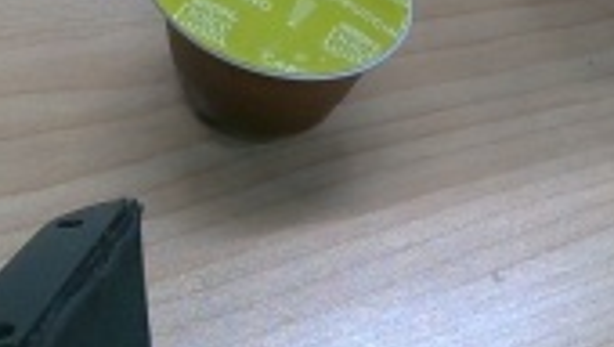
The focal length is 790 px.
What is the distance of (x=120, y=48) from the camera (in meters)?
0.19

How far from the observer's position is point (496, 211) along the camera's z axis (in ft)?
0.60

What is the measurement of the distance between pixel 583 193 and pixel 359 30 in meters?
0.08

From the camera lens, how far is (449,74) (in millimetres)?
208

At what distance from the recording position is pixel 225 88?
0.16 m

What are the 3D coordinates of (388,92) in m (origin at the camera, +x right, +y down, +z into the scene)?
(0.020, -0.020, 0.199)

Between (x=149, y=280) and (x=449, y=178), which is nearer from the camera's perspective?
(x=149, y=280)

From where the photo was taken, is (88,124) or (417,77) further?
(417,77)

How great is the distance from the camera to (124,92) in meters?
0.18

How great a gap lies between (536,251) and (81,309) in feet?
0.40

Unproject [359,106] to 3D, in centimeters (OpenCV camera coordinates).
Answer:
(1.3, -1.6, 19.4)

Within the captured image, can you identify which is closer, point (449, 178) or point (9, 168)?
point (9, 168)

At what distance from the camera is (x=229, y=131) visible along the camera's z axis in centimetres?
18.0

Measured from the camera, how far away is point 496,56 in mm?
217

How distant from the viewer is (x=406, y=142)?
190 millimetres

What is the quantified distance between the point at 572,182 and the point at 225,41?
9.8cm

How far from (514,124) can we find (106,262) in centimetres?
13.6
